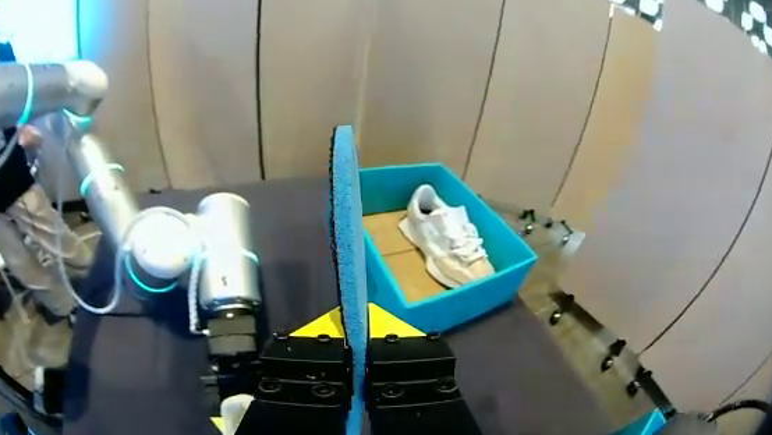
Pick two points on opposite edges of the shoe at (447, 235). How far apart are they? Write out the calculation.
Physical size ~ 11.7 cm
Endpoints: (423, 252), (468, 222)
Size in pixels = sqrt((468 - 423)**2 + (252 - 222)**2) = 54 px
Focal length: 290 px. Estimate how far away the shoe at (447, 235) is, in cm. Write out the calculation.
Depth = focal length * physical size / size in pixels = 290 * 11.7 / 54 = 62.8 cm
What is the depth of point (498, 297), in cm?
50.6
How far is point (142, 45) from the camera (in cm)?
123.6
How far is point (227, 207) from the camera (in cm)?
44.6
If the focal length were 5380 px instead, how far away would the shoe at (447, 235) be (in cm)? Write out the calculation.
Depth = focal length * physical size / size in pixels = 5380 * 11.7 / 54 = 1165.7 cm
